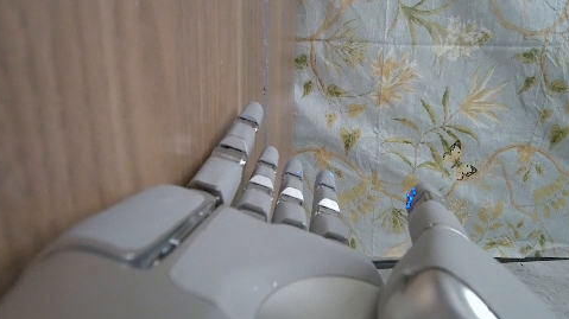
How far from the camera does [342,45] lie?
50.7 centimetres

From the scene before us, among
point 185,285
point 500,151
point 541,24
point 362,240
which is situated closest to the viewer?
point 185,285

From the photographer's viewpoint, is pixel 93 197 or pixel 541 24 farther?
pixel 541 24

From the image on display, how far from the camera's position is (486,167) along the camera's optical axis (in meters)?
0.512

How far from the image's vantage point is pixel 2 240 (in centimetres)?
5.5

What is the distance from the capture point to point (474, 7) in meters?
0.443

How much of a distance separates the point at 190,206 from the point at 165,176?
0.097ft

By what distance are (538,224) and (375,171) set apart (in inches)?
14.76

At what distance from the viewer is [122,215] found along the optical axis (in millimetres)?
68

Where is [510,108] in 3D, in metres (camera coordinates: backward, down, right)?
(-0.472, -0.092, 0.440)

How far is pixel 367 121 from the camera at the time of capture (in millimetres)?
544

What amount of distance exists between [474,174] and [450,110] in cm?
14.2

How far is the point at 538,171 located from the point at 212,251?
2.264ft

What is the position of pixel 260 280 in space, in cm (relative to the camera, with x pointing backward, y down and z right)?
(-6.2, 2.6, -0.5)

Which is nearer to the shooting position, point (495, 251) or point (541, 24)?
point (541, 24)

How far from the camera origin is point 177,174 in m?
0.106

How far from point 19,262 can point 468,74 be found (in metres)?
0.606

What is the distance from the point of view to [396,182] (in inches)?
22.29

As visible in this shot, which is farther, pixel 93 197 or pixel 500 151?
pixel 500 151

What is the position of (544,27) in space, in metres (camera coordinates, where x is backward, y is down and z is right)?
(-0.423, -0.215, 0.458)

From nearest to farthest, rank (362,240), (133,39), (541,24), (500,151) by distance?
(133,39) < (541,24) < (500,151) < (362,240)

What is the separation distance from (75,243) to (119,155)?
27 mm

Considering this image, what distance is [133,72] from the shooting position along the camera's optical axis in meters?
0.082
